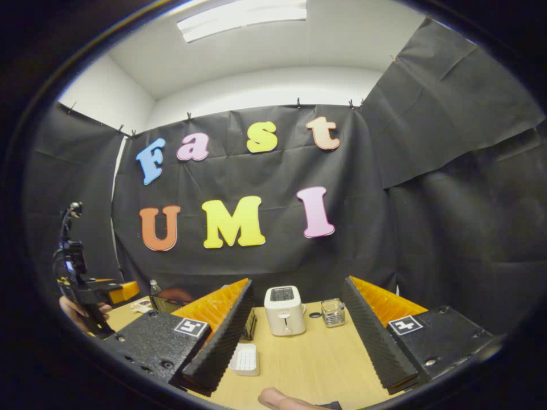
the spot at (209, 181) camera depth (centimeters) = 111.1
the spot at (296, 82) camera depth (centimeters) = 156.8
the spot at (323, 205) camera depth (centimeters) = 102.7
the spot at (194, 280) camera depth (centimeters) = 96.9
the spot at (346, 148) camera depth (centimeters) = 107.0
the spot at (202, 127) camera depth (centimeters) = 116.3
